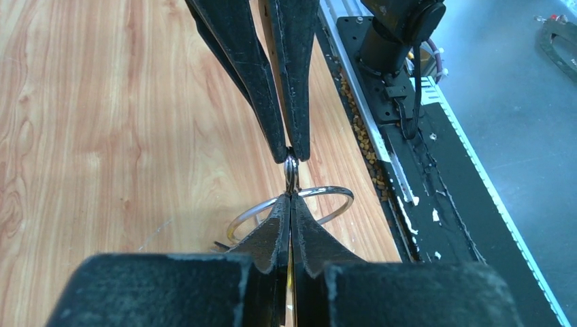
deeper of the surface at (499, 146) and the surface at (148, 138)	surface at (499, 146)
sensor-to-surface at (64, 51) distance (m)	0.37
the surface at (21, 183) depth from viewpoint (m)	0.29
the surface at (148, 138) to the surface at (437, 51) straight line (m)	0.42
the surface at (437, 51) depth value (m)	0.45
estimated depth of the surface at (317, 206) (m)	0.32
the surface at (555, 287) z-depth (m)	0.31
